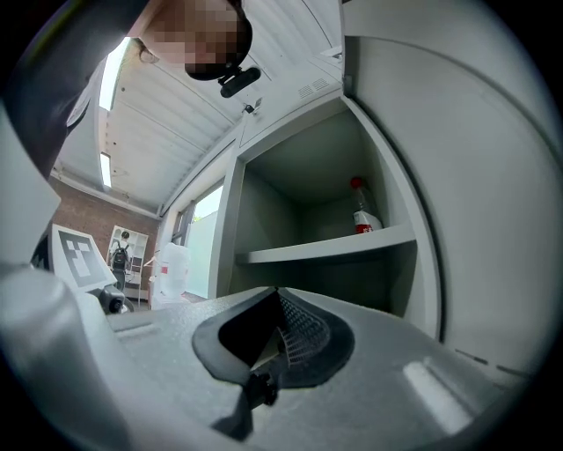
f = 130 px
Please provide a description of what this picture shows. A wide-angle view from a gripper shows an open grey cabinet with a red-capped bottle on its shelf, while a person wearing a head-mounted device leans in from above in a room with strip lights.
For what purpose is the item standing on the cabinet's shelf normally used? Holding liquid
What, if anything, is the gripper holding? Nothing
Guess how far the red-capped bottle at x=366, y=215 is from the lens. Roughly 30.8 cm.
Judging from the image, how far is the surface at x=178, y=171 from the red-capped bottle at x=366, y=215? I'd say 305.9 cm.
